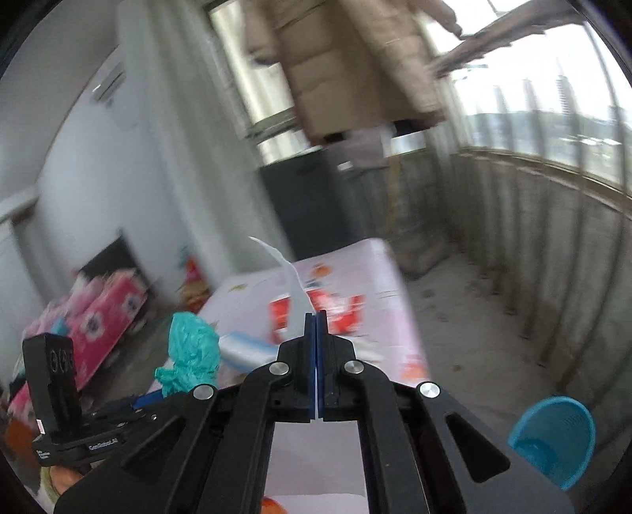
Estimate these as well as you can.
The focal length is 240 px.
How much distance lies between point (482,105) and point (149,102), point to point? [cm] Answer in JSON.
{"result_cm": 133.5}
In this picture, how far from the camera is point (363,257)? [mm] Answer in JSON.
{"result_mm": 661}
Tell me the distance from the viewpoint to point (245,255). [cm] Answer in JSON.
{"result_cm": 106.9}
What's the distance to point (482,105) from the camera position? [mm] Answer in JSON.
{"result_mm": 613}
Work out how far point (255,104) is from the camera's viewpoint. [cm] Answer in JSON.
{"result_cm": 151.3}
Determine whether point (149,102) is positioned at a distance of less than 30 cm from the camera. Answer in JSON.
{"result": false}
